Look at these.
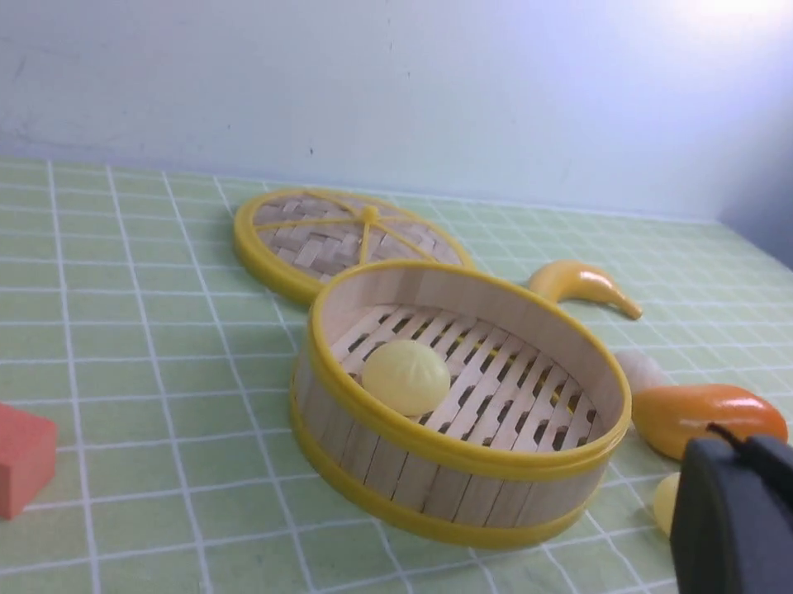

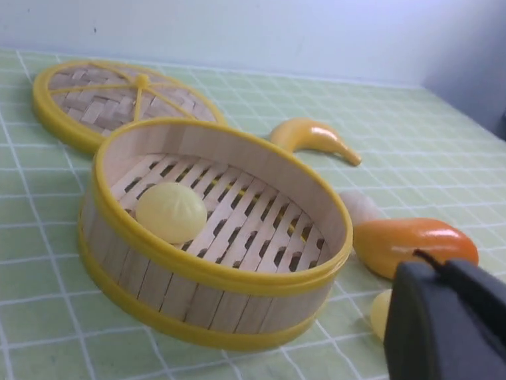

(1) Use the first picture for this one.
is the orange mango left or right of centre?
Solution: right
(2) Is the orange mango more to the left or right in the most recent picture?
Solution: right
